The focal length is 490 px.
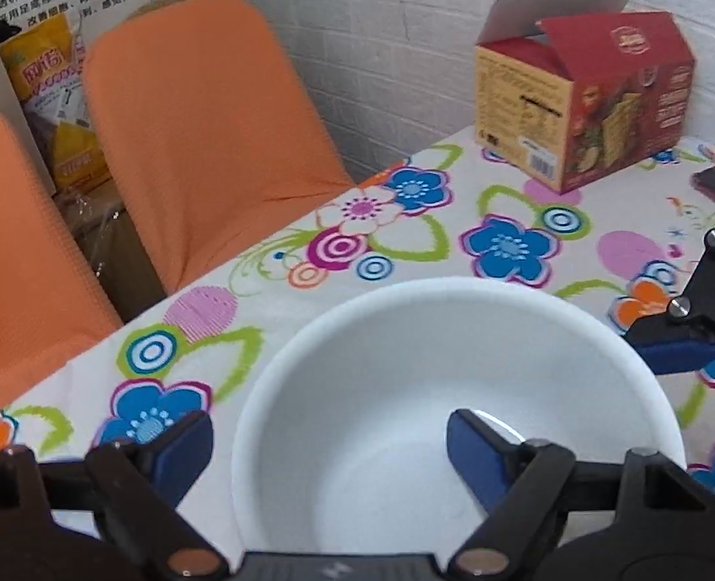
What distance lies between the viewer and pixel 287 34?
1009mm

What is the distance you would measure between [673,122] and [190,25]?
71.9 centimetres

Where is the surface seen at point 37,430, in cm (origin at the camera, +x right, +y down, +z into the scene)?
(-22.5, 9.8, 28.3)

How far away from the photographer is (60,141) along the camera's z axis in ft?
2.848

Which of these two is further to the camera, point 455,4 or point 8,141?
point 455,4

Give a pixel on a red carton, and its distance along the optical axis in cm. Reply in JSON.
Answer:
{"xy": [590, 93], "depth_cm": 35.5}

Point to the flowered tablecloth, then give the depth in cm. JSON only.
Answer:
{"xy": [511, 244], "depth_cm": 37.5}

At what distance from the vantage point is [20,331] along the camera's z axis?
0.622 m

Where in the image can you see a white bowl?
(392, 376)

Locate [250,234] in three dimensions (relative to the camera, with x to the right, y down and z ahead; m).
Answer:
(-0.182, -0.096, 0.817)

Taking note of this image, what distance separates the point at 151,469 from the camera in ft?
0.314

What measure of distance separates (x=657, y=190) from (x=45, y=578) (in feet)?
1.696

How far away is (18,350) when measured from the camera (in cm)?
62.9

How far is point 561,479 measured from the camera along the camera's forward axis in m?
0.083

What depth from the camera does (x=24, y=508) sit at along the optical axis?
60mm

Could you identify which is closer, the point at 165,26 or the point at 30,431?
the point at 30,431

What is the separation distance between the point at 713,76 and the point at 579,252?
323 mm

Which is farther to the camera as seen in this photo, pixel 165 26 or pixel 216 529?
pixel 165 26

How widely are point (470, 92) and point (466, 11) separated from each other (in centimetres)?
13.7

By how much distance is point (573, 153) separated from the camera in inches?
15.32
